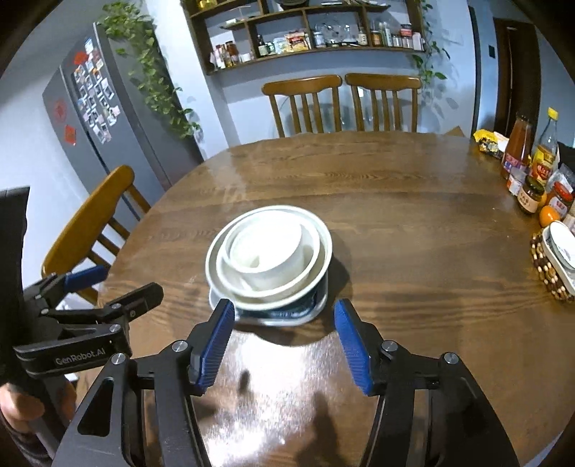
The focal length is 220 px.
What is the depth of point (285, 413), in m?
0.176
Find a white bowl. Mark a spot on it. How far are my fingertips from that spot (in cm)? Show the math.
Where the fingertips would meet: at (287, 306), depth: about 12.9 cm
White bowl: at (318, 271), depth: about 21.1 cm
Forward = object depth - fingertip depth = 21.1 - 12.9 = 8.2 cm
Right of the fingertips: about 3.1 cm
Down from the fingertips: about -1.1 cm
Total distance = sqrt(forward^2 + right^2 + down^2) = sqrt(8.2^2 + 3.1^2 + (-1.1)^2) = 8.8 cm
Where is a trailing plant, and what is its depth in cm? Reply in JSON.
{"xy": [160, 96], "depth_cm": 90.7}
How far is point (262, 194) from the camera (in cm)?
43.4
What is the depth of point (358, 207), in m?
0.354
